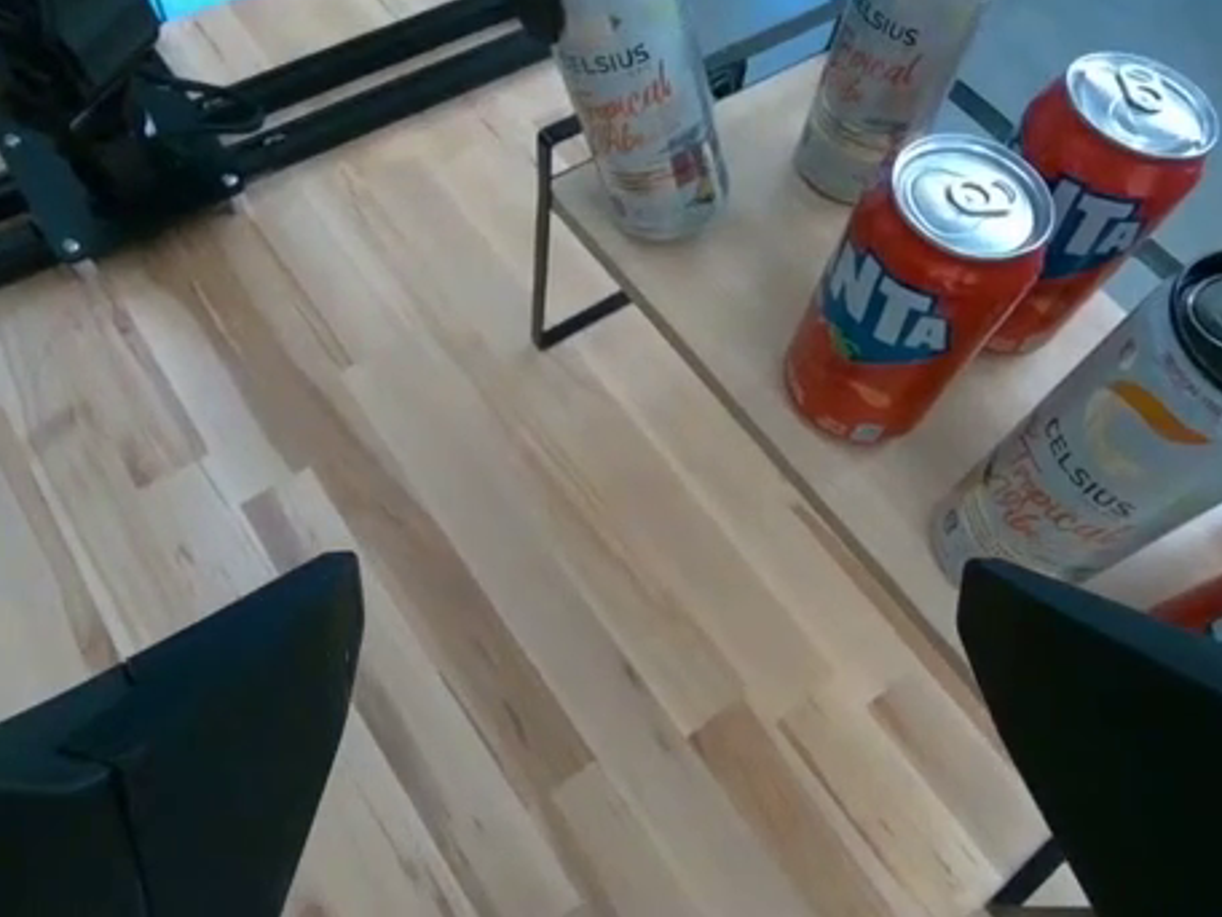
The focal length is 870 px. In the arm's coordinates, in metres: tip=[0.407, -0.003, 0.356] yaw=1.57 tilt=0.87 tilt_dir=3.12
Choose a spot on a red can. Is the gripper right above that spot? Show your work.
Red can: pixel (1116, 130)
Spot straight below the gripper: (599, 837)
Error right in the image ≈ 0.173 m
Error up in the image ≈ 0.207 m
Image right, in the arm's axes = (cos(yaw), sin(yaw)) = (cos(1.57), sin(1.57)) = (0.001, 1.000)
Image up, in the arm's axes = (-sin(yaw), cos(yaw)) = (-1.000, 0.001)
Move = error right · image right + error up · image up = 0.173 · (0.001, 1.000) + 0.207 · (-1.000, 0.001) = (-0.207, 0.173) m
Goal = tip + move = (0.407, -0.003) + (-0.207, 0.173) = (0.200, 0.170) m
Distance to move = √((-0.207)² + 0.173²) = 0.270 m
Lined up (within 0.02 m)? 0.270 ≥ 0.02, so no
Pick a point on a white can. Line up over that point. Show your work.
White can: pixel (628, 60)
Spot straight below the gripper: (599, 837)
Error right in the image ≈ 0.002 m
Error up in the image ≈ 0.250 m
Image right, in the arm's axes = (cos(yaw), sin(yaw)) = (cos(1.57), sin(1.57)) = (0.001, 1.000)
Image up, in the arm's axes = (-sin(yaw), cos(yaw)) = (-1.000, 0.001)
Move = error right · image right + error up · image up = 0.002 · (0.001, 1.000) + 0.250 · (-1.000, 0.001) = (-0.250, 0.002) m
Goal = tip + move = (0.407, -0.003) + (-0.250, 0.002) = (0.157, -0.001) m
Distance to move = √((-0.250)² + 0.002²) = 0.250 m
Lined up already (within 0.02 m)? 0.250 ≥ 0.02, so no
